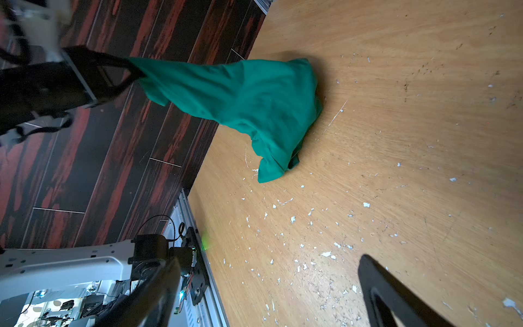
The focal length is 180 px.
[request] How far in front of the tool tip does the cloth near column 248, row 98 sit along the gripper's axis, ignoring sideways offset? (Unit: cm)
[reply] ~27.3 centimeters
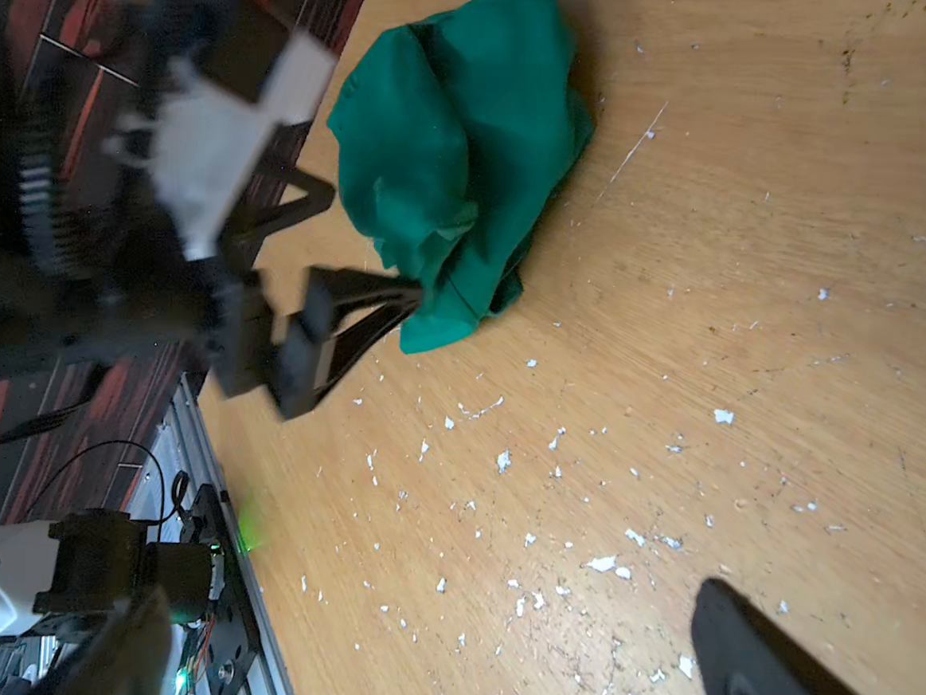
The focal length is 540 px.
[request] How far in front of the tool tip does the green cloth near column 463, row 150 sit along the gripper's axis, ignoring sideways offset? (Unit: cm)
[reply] ~24.0 centimeters
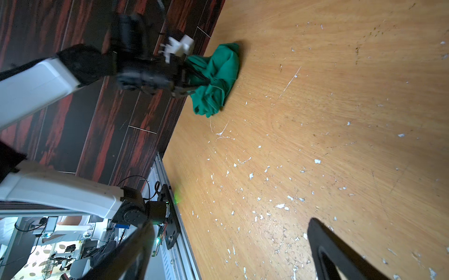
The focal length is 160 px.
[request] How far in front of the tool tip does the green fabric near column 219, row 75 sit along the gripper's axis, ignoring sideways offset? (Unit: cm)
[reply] ~35.9 centimeters
